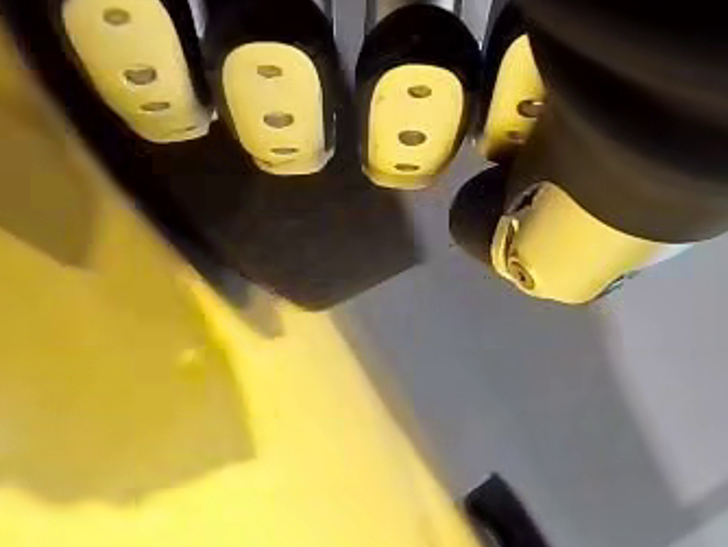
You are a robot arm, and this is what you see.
Query: Estimate how far from the lens pixel (127,482) is. I need it in meters. Use a full sentence.
Result: The scene depth at pixel (127,482) is 0.114 m.
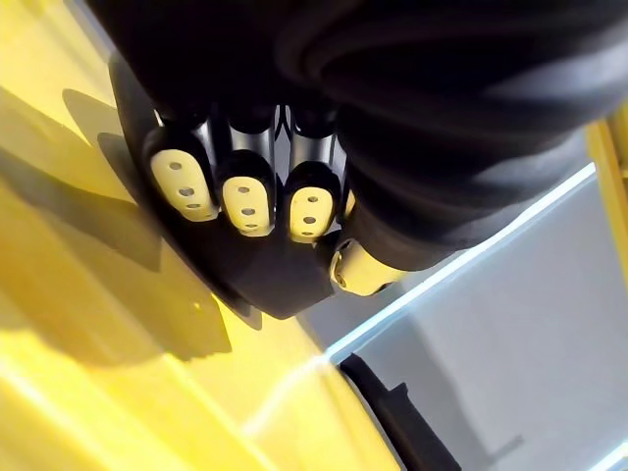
Query: Estimate how far from the lens pixel (380,175) is. I need it in meters. Use a full sentence.
Result: The scene depth at pixel (380,175) is 0.063 m.
